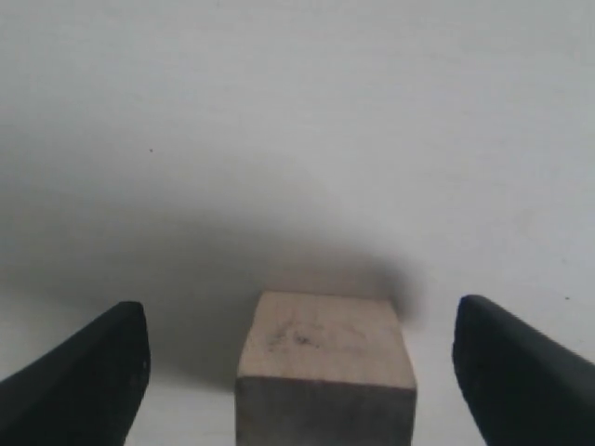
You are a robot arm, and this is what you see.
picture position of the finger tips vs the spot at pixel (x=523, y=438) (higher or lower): Higher.
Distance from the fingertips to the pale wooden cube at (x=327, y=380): 2.2 cm.
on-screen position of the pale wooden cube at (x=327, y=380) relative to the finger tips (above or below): Below.
